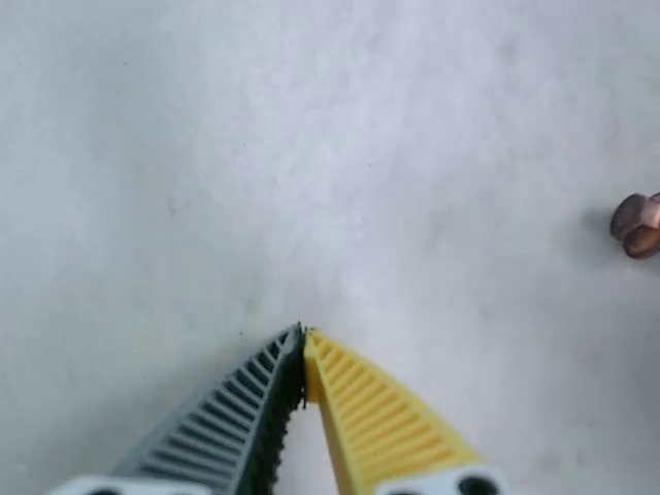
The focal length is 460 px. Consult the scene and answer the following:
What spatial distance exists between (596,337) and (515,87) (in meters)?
0.083

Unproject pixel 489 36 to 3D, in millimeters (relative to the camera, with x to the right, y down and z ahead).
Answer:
(53, -72, 158)

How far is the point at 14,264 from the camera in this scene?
153 mm

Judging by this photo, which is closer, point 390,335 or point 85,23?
point 390,335

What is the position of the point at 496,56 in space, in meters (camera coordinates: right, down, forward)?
(0.055, -0.065, 0.157)

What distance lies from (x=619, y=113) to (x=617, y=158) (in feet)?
0.050

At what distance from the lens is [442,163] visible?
0.151 meters

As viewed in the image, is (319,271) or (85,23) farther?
(85,23)

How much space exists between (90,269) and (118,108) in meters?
0.056

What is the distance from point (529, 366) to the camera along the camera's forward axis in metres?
0.137

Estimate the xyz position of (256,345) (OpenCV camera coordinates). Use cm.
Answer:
(-2.3, 3.0, 14.4)

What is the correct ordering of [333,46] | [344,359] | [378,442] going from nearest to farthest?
[378,442]
[344,359]
[333,46]

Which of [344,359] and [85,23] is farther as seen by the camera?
[85,23]

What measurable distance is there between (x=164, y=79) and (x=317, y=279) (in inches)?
3.50

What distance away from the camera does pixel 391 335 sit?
14.1 cm

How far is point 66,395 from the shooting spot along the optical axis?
14.4 cm

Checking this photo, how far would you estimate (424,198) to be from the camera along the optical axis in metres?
0.149

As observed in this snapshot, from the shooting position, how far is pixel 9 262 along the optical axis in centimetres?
15.4

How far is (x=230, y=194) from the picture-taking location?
0.504 feet

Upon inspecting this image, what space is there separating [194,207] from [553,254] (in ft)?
0.376

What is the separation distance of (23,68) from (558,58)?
0.187m

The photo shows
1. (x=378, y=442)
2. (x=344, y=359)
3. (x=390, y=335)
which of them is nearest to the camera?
(x=378, y=442)

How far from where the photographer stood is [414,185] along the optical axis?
150 mm
